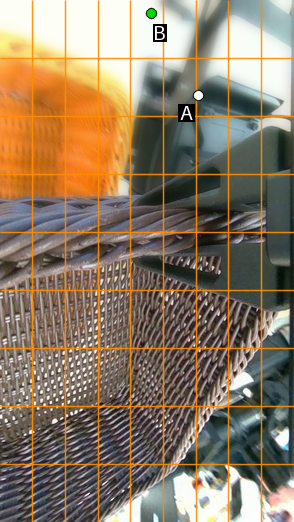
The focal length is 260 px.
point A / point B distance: 9.0 centimetres
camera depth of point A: 30.9 centimetres
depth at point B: 25.9 centimetres
